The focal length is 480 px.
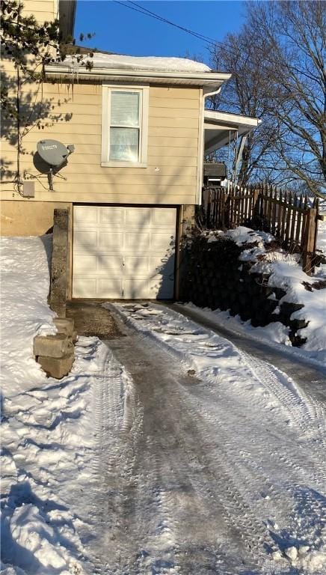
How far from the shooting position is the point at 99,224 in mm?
10812

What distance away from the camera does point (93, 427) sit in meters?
3.98

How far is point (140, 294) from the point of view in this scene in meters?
11.1

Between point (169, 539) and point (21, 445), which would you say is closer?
point (169, 539)

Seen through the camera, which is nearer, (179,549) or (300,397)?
(179,549)

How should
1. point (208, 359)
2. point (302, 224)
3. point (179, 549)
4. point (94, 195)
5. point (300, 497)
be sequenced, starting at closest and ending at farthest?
point (179, 549)
point (300, 497)
point (208, 359)
point (302, 224)
point (94, 195)

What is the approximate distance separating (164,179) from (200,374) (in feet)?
20.3

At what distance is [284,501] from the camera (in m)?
3.11

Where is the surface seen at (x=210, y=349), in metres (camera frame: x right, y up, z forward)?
(0.63, -0.82, 6.30)

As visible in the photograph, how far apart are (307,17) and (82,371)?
83.4 feet

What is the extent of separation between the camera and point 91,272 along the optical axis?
10914 millimetres

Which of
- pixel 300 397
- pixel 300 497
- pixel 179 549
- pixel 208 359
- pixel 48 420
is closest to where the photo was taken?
pixel 179 549

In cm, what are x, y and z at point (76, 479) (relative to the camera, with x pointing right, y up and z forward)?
(-58, -129, 320)

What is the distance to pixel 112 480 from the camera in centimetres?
327

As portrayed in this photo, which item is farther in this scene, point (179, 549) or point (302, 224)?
point (302, 224)

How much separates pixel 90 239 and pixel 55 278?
3912mm

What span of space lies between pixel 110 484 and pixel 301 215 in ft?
19.5

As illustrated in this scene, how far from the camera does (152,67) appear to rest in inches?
391

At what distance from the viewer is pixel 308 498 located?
124 inches

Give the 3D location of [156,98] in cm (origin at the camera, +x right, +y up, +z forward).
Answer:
(-14, 408, 1028)

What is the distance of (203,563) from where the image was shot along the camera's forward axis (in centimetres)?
255

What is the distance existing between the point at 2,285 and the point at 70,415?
2886 millimetres

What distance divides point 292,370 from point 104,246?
627cm
